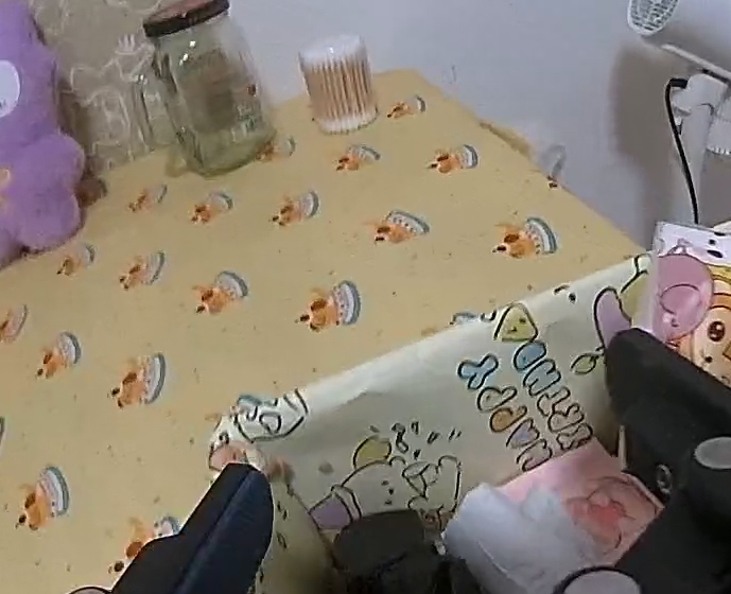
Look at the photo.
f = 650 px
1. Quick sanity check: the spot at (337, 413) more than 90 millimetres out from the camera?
Yes
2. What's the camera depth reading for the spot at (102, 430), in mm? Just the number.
331
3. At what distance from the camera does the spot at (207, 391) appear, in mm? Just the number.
335
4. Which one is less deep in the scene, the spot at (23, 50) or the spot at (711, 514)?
spot at (711, 514)
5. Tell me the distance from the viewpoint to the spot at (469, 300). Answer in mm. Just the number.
340
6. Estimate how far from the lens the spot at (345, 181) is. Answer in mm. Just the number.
473
